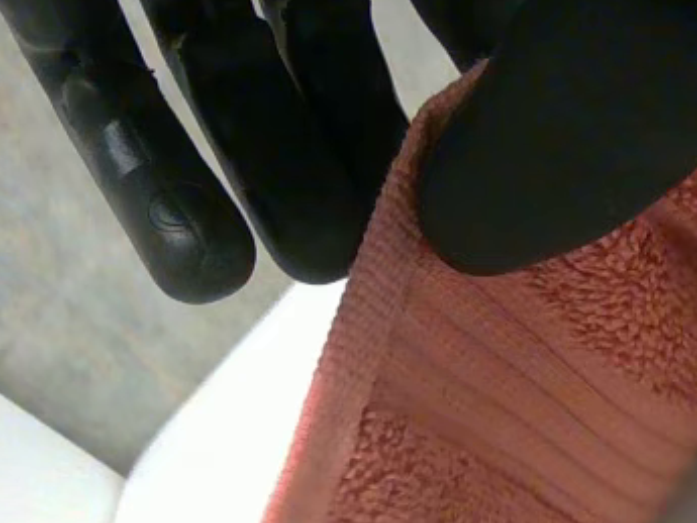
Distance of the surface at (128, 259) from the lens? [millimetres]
649
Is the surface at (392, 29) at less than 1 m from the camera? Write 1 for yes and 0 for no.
1
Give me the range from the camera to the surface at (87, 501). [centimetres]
60.6
